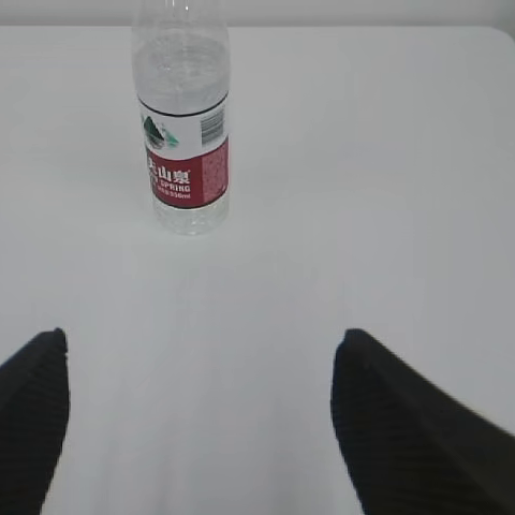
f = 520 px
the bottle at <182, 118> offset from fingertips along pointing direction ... 240 millimetres
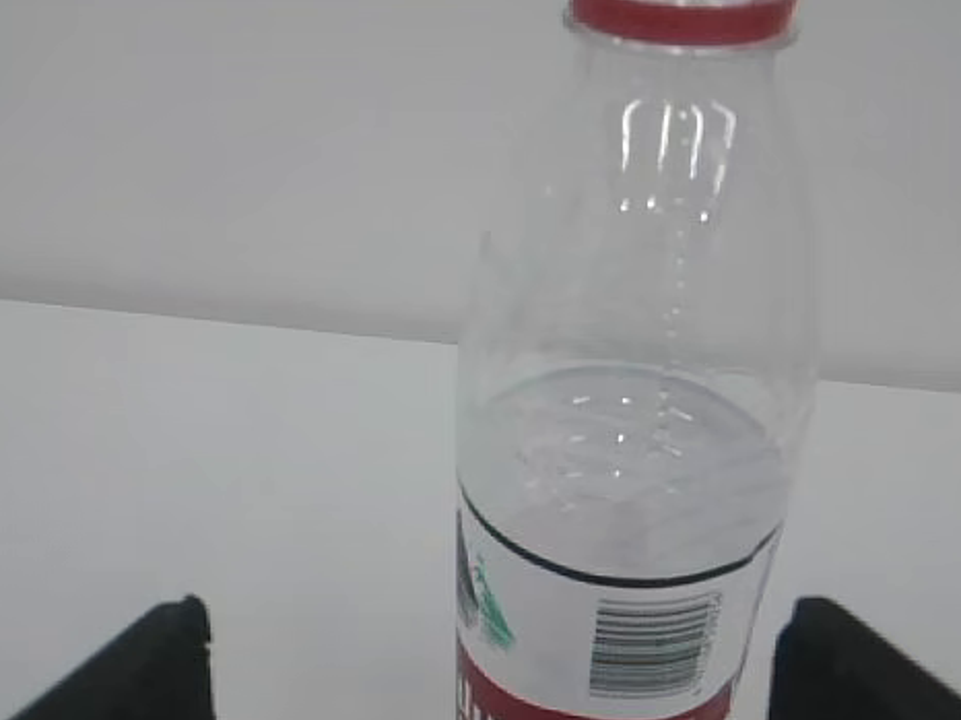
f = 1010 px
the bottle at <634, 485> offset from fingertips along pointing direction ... 46 millimetres
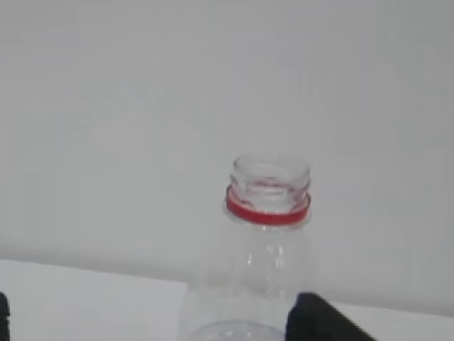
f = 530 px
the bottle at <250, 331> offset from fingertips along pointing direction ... 69 millimetres
